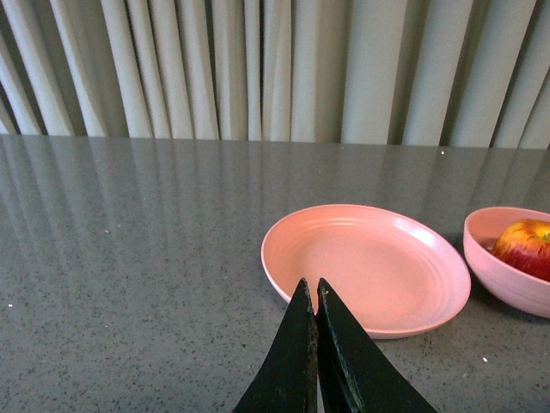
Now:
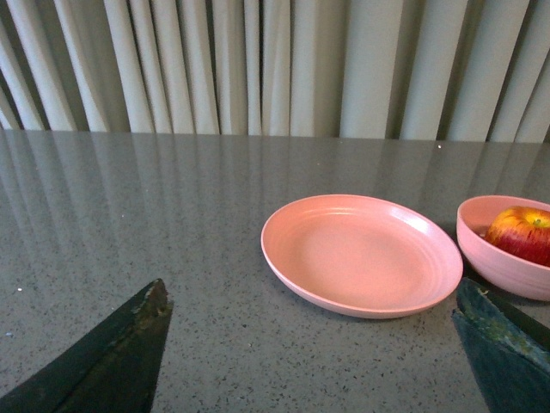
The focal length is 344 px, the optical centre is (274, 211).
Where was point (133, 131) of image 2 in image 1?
[132, 136]
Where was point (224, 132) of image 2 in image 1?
[224, 138]
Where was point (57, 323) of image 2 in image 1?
[48, 343]
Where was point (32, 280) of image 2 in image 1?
[23, 296]
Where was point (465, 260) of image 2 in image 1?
[472, 275]
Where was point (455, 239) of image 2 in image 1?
[461, 253]
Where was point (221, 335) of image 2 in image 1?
[219, 356]
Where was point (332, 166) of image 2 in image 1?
[333, 173]
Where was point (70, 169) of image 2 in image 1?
[66, 176]
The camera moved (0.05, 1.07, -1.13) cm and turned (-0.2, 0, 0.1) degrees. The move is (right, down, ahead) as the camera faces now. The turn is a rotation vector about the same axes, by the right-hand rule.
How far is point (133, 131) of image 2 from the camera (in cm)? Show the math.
In image 1: (132, 136)
Lens distortion: small
With the camera's turn undone = (132, 136) rotated by (0.2, 0, -0.1) degrees = (132, 135)
Disparity in y = 135 − 131 = 4 px, too small to triangulate
Depth ≈ 74.8 cm
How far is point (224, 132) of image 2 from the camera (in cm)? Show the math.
In image 1: (224, 138)
Lens distortion: small
With the camera's turn undone = (224, 138) rotated by (0.2, 0, -0.1) degrees = (224, 137)
Disparity in y = 137 − 132 = 5 px, too small to triangulate
Depth ≈ 74.7 cm
